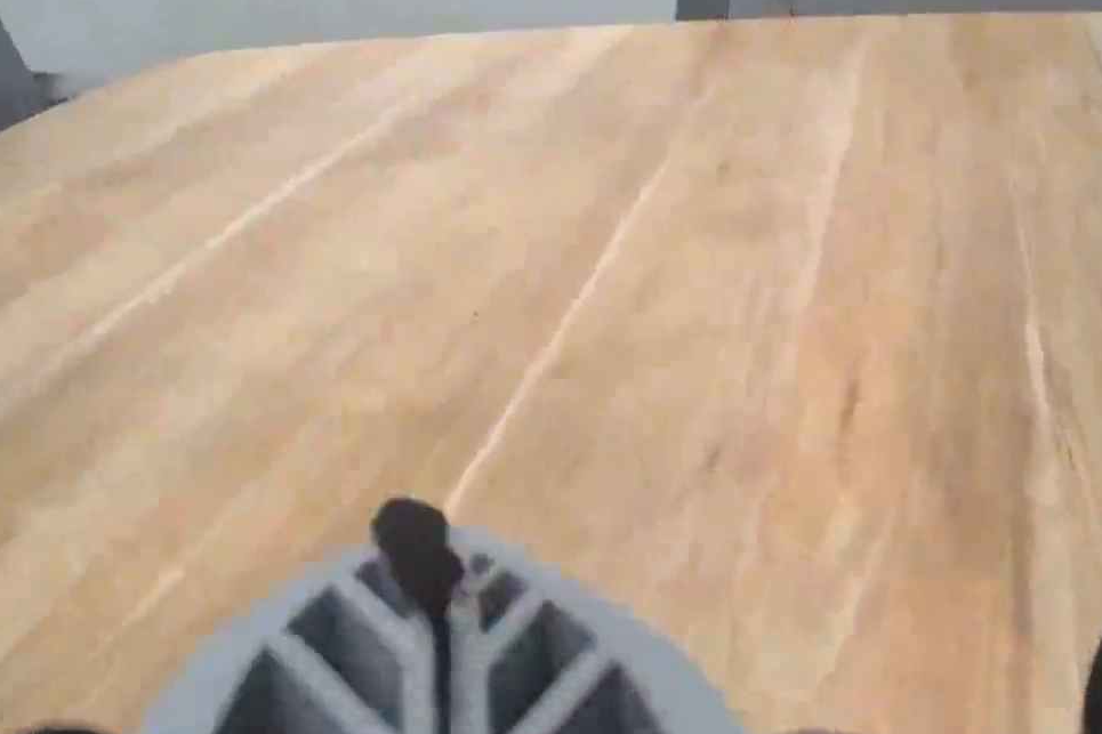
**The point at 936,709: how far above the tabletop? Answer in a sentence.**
Its height is 0.0 cm.

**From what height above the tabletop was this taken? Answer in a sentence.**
The camera is at 20.0 cm.

